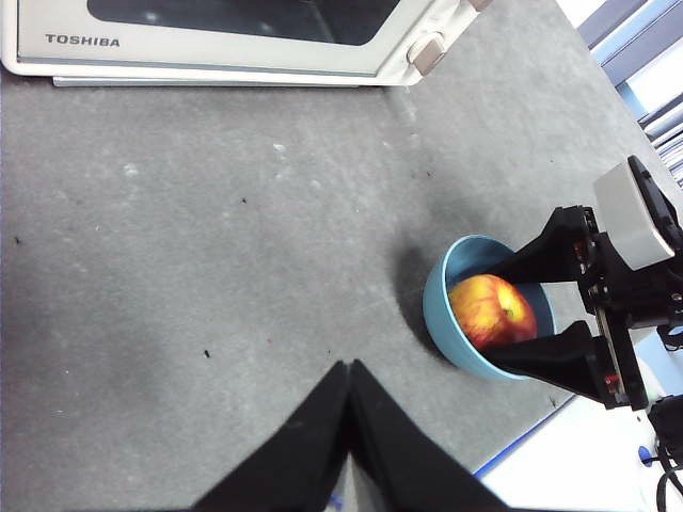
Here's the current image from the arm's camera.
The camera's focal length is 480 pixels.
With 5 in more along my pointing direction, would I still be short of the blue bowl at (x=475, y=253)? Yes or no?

Yes

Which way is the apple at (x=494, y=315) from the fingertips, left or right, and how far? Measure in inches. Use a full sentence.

To line the gripper up with the apple at (x=494, y=315), it needs to move 4.3 in right.

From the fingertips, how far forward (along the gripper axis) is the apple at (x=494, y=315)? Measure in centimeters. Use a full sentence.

In the gripper's forward direction, the gap from the tips to the apple at (x=494, y=315) measures 22.4 cm.

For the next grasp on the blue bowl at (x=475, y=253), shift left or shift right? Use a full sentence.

With respect to the fingers, the blue bowl at (x=475, y=253) is located on the right.

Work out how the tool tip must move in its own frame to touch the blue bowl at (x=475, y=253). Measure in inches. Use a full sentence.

The TCP reaches the blue bowl at (x=475, y=253) after a tool-frame translation of 4.4 in right, 3.0 in down and 11.8 in forward.

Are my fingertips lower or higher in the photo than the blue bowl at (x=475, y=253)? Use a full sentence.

The fingertips are lower in the photo.

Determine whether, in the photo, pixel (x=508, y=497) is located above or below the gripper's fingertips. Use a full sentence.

Pixel (x=508, y=497) appears below the gripper's fingertips in the photo.

